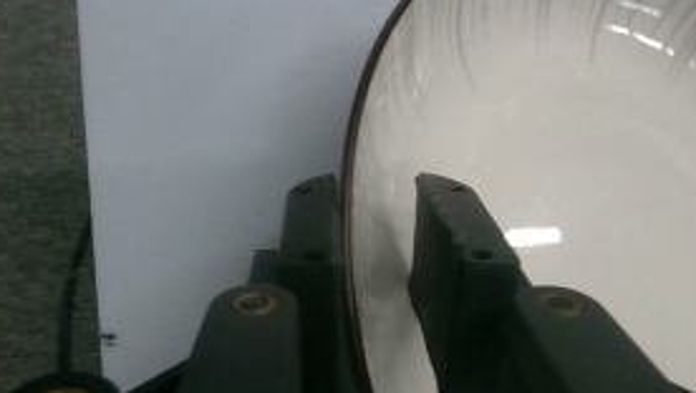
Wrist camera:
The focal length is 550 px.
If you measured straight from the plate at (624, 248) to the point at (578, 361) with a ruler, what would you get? 9.3 centimeters.
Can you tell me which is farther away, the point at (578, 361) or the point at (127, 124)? The point at (127, 124).
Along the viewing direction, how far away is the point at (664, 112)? 16.2 centimeters.
